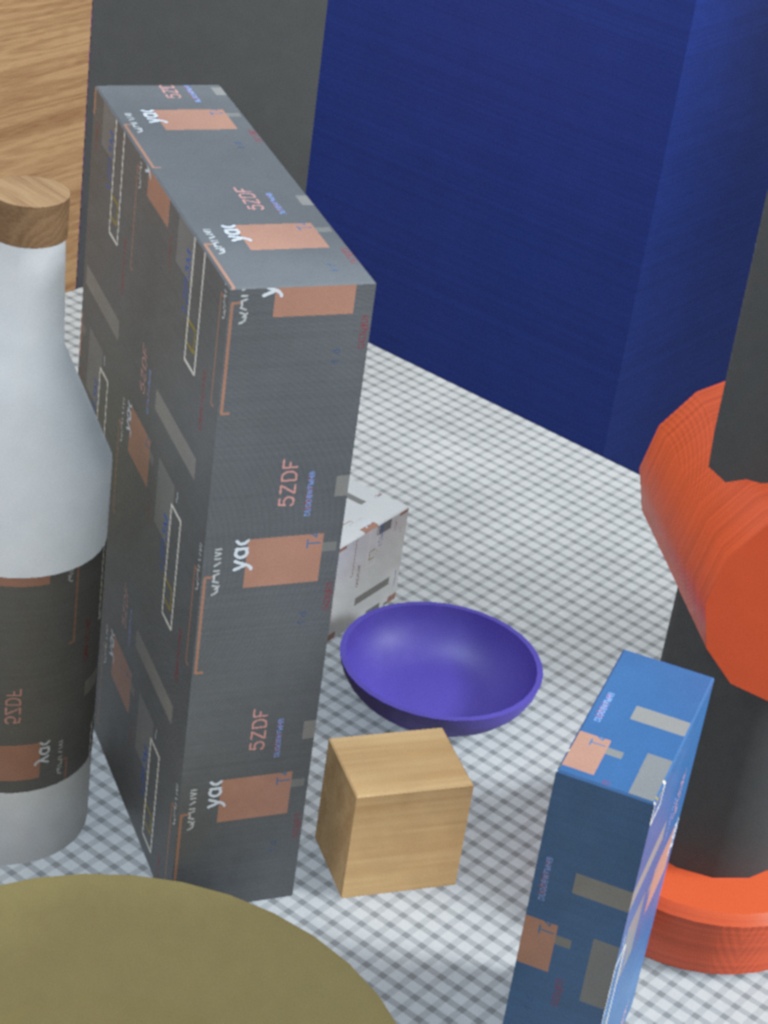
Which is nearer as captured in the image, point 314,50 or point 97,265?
point 97,265

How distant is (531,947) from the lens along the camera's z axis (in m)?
0.798

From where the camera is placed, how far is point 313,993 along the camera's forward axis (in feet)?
2.841

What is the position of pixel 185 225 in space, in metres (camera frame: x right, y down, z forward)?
(-0.076, -0.109, 0.813)

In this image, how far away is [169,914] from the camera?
89.3 centimetres

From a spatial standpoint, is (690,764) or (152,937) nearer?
(690,764)

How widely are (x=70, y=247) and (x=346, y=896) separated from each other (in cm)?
77.3

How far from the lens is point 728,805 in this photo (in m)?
0.912

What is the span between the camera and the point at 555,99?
215.2cm

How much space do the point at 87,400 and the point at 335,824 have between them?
0.735 feet

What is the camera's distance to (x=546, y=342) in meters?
2.262

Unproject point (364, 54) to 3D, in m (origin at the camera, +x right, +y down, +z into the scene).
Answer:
(-0.021, -0.491, 2.292)

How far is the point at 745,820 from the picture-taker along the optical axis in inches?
36.10

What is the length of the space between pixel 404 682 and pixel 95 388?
0.760ft

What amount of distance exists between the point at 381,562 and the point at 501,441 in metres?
0.224

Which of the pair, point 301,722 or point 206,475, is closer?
point 206,475

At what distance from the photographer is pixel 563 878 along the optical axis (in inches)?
30.61
